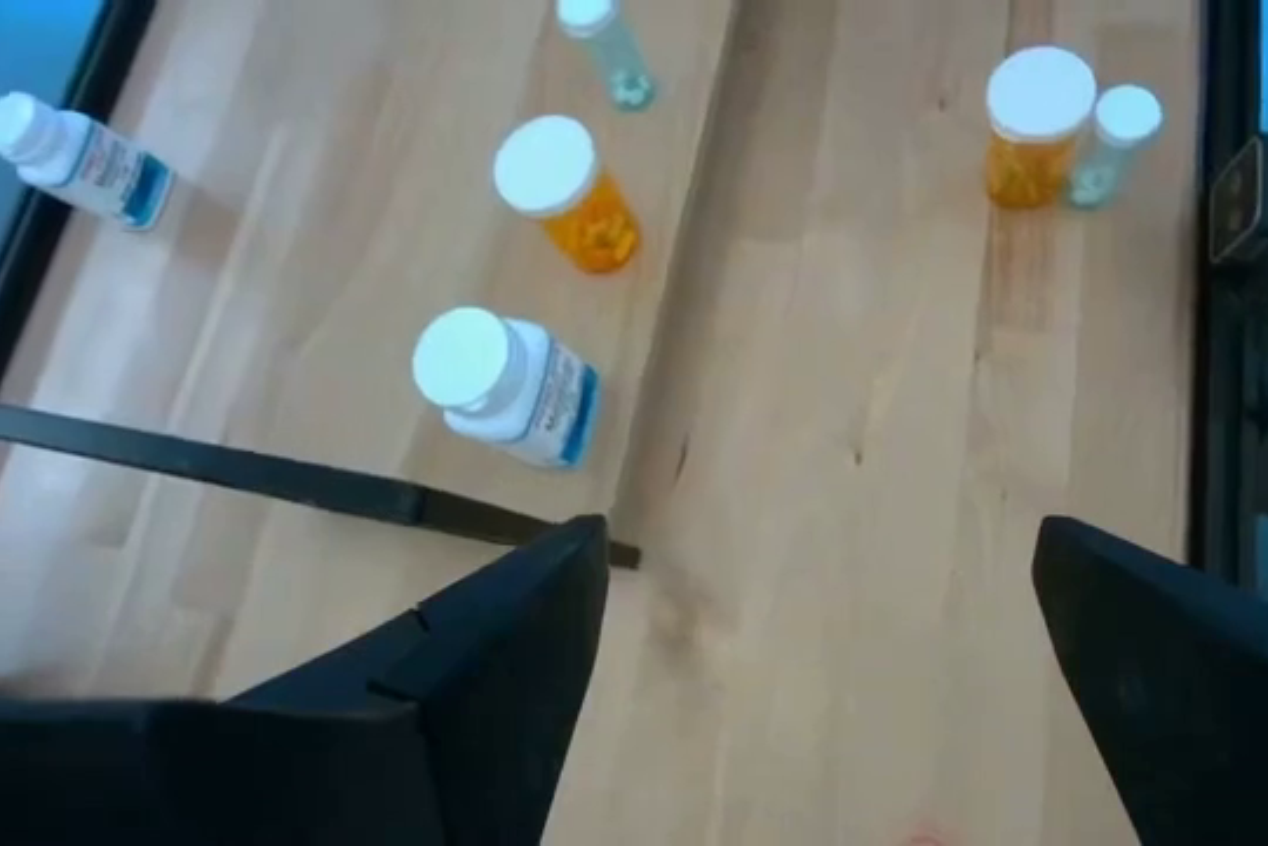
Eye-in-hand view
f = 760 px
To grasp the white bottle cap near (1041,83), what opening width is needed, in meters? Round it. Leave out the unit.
0.04
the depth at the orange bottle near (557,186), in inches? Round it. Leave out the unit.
12
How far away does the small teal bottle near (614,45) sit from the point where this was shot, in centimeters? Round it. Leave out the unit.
36
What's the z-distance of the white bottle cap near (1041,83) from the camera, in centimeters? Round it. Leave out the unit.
33
